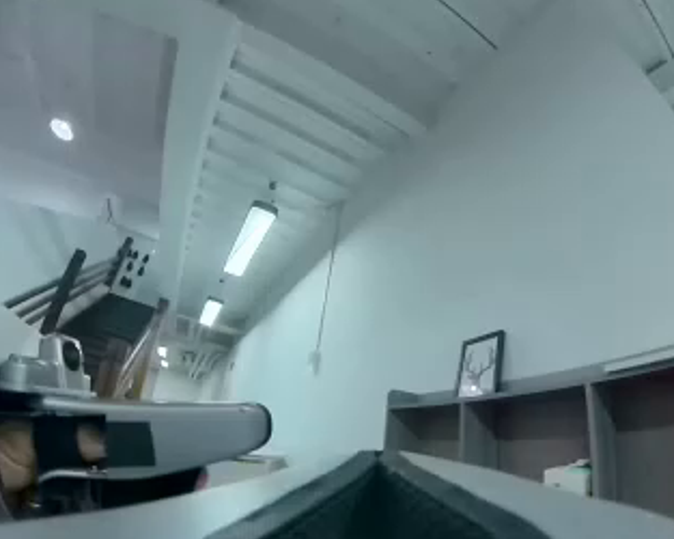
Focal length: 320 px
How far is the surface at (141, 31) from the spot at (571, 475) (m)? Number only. 3.25
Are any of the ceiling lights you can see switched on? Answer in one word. Yes
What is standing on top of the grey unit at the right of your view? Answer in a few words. A framed picture of antlers
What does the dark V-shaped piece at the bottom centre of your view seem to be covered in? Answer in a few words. Dark fabric or foam
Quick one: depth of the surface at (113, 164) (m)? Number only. 3.26
